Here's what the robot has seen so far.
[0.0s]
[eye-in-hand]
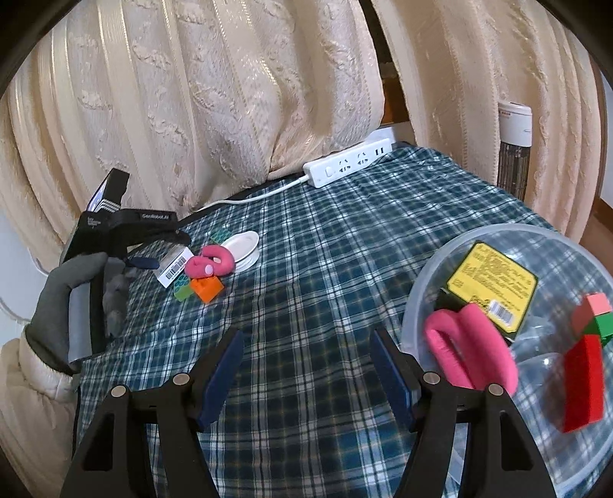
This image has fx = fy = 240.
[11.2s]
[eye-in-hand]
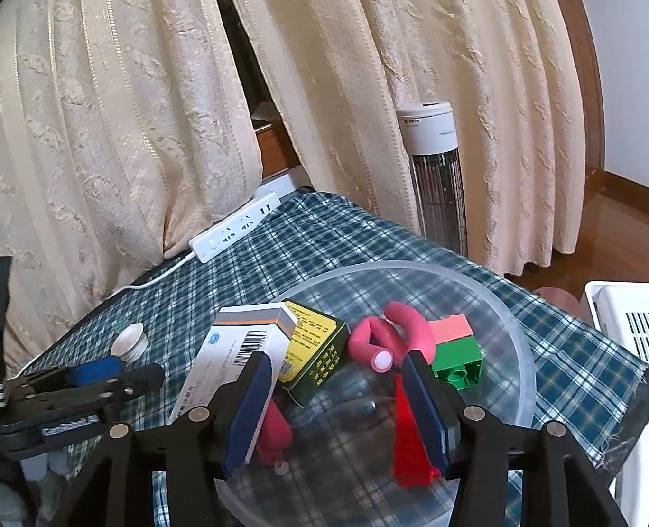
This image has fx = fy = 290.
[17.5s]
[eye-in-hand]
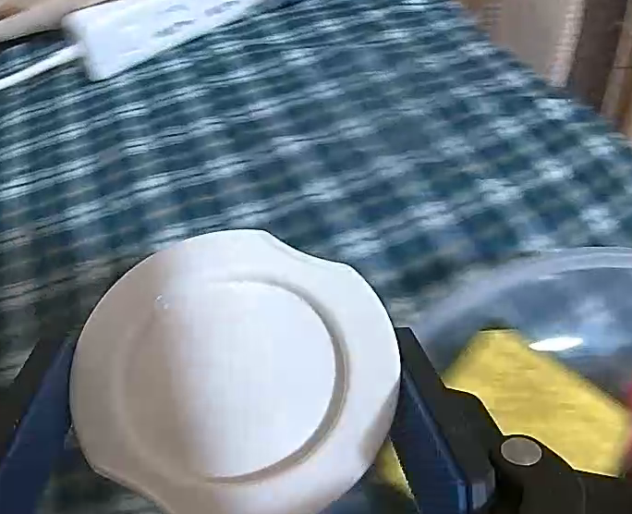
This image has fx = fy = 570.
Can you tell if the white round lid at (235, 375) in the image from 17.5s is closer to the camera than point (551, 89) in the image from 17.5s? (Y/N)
Y

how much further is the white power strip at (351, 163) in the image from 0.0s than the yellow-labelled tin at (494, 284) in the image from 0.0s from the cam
Estimated 0.272 m.

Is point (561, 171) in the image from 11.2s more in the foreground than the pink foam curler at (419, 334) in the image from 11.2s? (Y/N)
N

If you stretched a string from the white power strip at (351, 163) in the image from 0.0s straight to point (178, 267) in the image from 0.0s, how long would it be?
0.337 m

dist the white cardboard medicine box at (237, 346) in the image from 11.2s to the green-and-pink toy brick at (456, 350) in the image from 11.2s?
They're about 0.133 m apart.

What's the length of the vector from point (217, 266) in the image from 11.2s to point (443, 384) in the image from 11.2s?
Straight line: 0.428 m.

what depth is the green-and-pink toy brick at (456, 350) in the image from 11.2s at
Approximately 0.155 m.

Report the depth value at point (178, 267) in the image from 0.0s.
The camera is 0.288 m from point (178, 267) in the image from 0.0s.

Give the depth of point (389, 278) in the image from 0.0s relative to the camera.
Roughly 0.205 m from the viewpoint.

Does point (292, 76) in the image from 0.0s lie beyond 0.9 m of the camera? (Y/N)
N

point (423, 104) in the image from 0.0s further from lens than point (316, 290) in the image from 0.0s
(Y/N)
Y

